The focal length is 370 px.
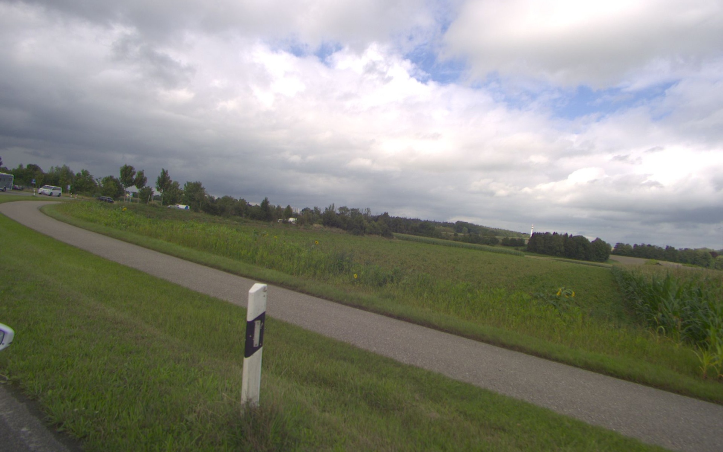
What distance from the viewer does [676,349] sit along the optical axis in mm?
7033

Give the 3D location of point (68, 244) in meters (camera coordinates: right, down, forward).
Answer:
(-9.33, 0.25, 11.77)

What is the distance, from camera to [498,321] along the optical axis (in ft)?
27.2

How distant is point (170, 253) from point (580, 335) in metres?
12.7

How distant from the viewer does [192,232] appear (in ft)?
53.5

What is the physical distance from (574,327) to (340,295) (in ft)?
16.8

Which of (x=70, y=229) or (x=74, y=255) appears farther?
(x=70, y=229)

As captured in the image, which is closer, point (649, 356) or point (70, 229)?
point (649, 356)

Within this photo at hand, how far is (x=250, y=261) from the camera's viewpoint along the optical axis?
12.4m

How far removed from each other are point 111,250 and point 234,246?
12.6 feet

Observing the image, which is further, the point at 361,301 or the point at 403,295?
the point at 403,295

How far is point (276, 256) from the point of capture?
1228cm

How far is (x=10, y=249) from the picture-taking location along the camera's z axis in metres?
9.25

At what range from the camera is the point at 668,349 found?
7252mm

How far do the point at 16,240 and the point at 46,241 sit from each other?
27.4 inches

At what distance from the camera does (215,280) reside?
9290 millimetres

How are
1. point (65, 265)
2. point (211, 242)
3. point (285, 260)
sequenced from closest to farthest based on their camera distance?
point (65, 265), point (285, 260), point (211, 242)

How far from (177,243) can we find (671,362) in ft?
51.8

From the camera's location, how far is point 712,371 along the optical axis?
256 inches

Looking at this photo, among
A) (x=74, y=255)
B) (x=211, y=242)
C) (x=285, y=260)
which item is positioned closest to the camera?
(x=74, y=255)

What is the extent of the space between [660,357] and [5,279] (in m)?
11.5

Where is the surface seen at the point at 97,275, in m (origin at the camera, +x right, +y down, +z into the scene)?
(-5.39, 0.76, 7.54)

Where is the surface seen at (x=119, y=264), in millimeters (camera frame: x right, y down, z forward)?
(-6068, 682, 9251)
